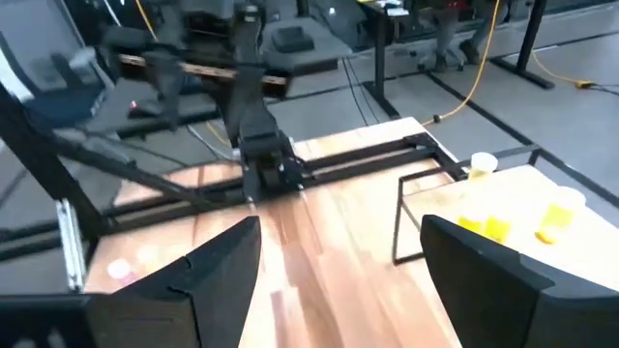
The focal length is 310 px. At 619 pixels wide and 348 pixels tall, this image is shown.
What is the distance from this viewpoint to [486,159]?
0.363m

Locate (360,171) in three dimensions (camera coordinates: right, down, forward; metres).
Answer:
(0.096, -0.006, 0.690)

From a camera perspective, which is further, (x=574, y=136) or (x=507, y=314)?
(x=574, y=136)

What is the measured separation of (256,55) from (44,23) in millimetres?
2543

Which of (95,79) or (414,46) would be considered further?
(414,46)

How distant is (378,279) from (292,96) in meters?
2.688

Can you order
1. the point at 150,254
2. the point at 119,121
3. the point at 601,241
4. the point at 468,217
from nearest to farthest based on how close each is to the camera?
the point at 468,217
the point at 601,241
the point at 150,254
the point at 119,121

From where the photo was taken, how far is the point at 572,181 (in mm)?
1778

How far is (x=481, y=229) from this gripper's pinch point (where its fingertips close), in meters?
0.258

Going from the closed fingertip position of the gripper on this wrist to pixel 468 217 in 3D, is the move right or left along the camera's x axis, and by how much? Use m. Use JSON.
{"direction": "right", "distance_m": 0.138}

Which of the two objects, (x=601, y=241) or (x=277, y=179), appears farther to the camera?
(x=277, y=179)

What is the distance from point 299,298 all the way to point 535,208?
1.119ft

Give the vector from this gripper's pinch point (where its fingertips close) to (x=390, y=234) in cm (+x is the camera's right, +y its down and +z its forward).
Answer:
(12.0, 8.8, 44.7)

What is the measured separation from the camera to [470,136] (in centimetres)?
222.0

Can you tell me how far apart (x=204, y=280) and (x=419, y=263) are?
1.620ft

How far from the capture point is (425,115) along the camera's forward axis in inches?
98.61

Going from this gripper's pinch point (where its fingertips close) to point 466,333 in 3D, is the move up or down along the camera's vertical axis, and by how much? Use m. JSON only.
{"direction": "down", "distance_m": 0.023}

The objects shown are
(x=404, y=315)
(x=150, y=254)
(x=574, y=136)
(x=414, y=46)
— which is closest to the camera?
(x=404, y=315)

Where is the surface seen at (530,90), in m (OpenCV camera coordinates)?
(1.819, -0.712, 2.646)

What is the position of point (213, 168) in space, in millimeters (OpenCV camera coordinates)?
(-248, -13, 757)

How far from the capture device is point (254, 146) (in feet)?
1.903

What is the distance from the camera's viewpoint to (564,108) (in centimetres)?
238.2

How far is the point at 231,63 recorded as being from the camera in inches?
13.44

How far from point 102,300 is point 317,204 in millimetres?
598

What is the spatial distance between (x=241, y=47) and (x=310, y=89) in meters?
2.813

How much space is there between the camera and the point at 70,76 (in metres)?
2.184

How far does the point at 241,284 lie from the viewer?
84 millimetres
